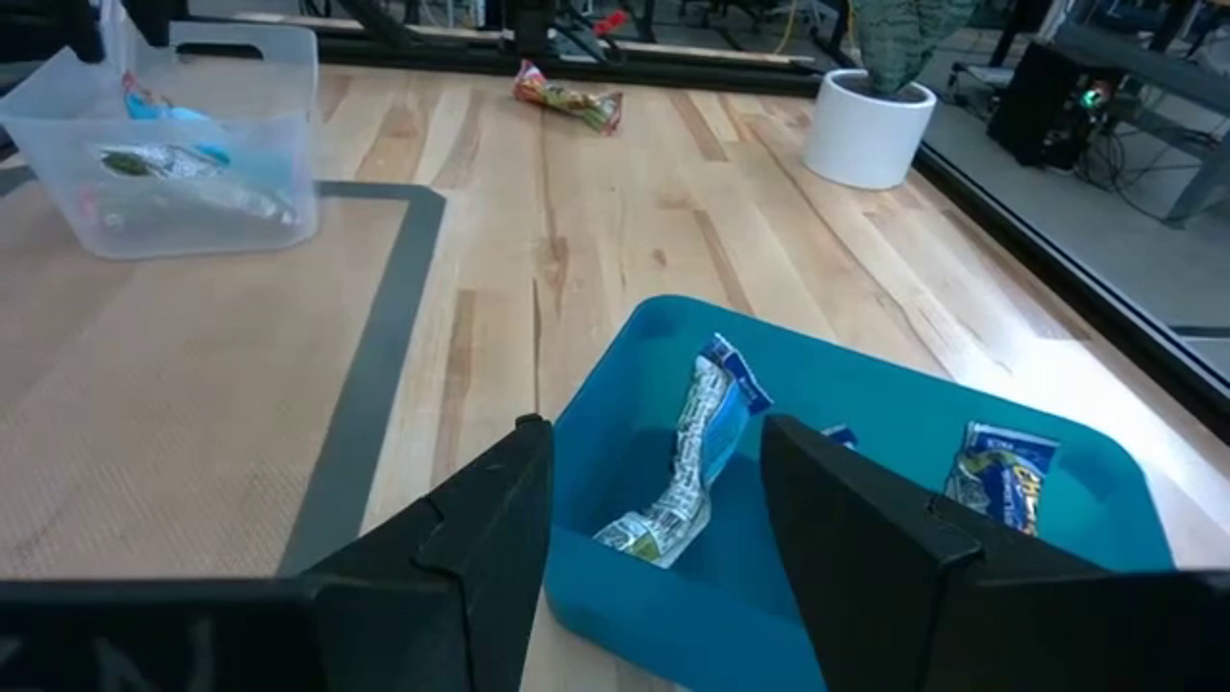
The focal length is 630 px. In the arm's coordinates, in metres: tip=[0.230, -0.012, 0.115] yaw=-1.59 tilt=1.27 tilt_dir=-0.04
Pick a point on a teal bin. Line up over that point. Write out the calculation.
Teal bin: pixel (698, 617)
Where the gripper would land: below the picture
Error right in the picture ≈ 0.020 m
Error up in the picture ≈ 0.016 m
Picture right, in the arm's axes = (cos(yaw), sin(yaw)) = (cos(-1.59), sin(-1.59)) = (-0.019, -1.000)
Picture up, in the arm's axes = (-sin(yaw), cos(yaw)) = (1.000, -0.019)
Move = error right × picture right + error up × picture up = 0.020 × (-0.019, -1.000) + 0.016 × (1.000, -0.019) = (0.016, -0.020) m
New position = tip + move = (0.230, -0.012) + (0.016, -0.020) = (0.246, -0.032) m
Distance to move = √(0.016² + (-0.020)²) = 0.026 m
Already lined up (within 0.02 m)? 0.026 ≥ 0.02, so no
